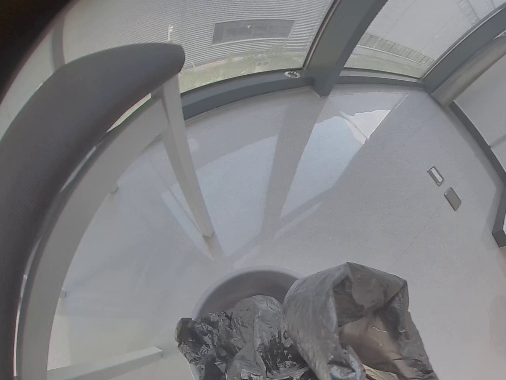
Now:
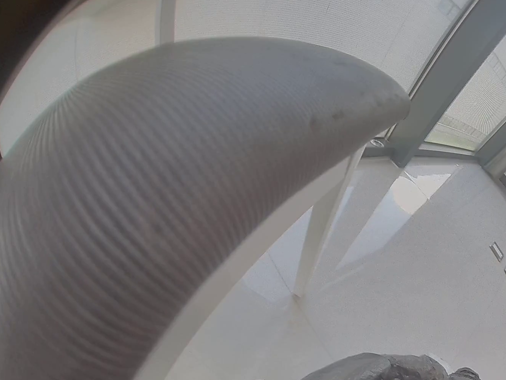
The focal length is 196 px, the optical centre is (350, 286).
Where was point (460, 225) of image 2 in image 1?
[393, 150]
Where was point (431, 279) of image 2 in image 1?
[351, 203]
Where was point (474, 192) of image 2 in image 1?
[415, 119]
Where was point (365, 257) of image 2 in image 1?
[276, 189]
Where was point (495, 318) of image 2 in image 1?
[431, 241]
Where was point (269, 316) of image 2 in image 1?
[185, 260]
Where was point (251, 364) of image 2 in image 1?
[175, 306]
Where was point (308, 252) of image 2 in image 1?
[189, 191]
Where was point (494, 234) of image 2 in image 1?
[436, 159]
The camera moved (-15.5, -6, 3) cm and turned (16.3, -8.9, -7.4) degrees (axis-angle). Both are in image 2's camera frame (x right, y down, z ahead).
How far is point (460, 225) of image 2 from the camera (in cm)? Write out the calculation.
Same point in image 1: (393, 150)
Lens distortion: too large to triangulate
Depth by eye ≈ 92.3 cm
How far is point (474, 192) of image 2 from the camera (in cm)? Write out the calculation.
Same point in image 1: (415, 119)
Lens distortion: too large to triangulate
Depth by eye ≈ 120.7 cm
